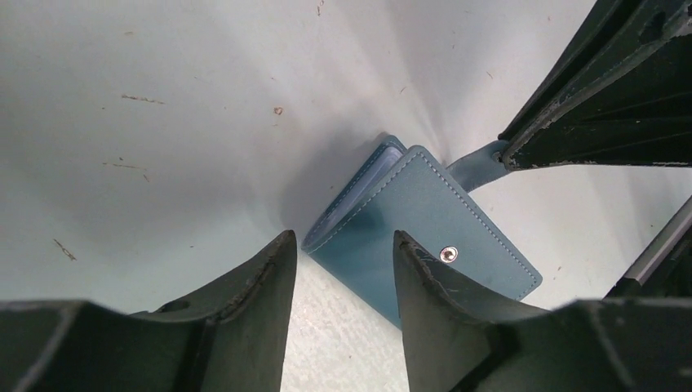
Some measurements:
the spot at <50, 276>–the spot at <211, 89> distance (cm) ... 9.8
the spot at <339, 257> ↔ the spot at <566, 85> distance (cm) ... 11.9
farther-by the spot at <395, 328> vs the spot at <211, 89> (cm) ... 4.5
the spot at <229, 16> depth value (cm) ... 16.0
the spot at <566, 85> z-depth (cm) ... 14.0
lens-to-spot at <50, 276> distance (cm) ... 13.4
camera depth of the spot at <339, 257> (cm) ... 16.2
